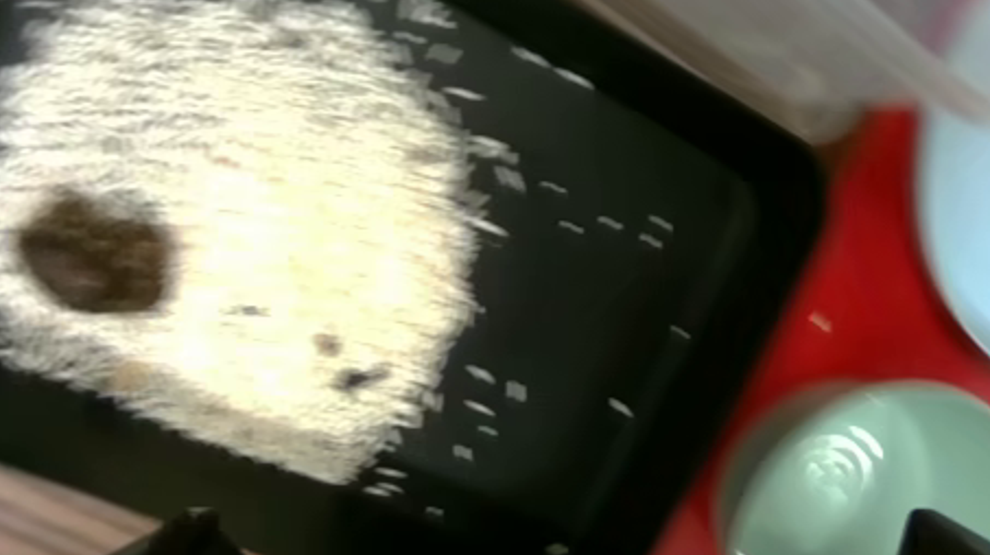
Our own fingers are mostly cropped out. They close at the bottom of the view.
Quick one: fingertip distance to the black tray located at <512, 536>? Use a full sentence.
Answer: Measured from the fingertips, the black tray located at <512, 536> is 0.185 m away.
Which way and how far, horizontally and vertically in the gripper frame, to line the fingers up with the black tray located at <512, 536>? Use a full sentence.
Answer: To line the gripper up with the black tray located at <512, 536> in its own frame, it should move 0.022 m left and 0.128 m down.
